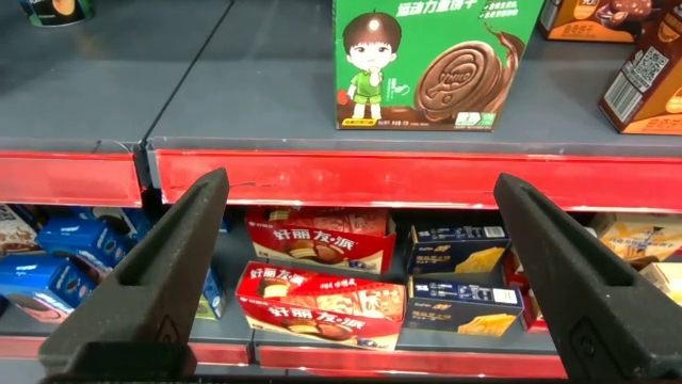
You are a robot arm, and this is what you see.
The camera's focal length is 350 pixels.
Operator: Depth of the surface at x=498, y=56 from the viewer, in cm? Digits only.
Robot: 20.3
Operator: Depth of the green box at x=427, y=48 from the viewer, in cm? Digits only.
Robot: 20.2
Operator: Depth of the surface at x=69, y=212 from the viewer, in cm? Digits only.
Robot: 56.4
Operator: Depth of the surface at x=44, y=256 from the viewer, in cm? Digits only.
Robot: 51.8
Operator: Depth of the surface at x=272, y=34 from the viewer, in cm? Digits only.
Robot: 36.9
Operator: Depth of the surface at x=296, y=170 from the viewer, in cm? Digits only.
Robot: 25.7
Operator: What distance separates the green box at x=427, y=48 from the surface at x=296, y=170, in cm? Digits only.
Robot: 12.0
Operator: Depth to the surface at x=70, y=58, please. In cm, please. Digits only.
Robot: 34.3
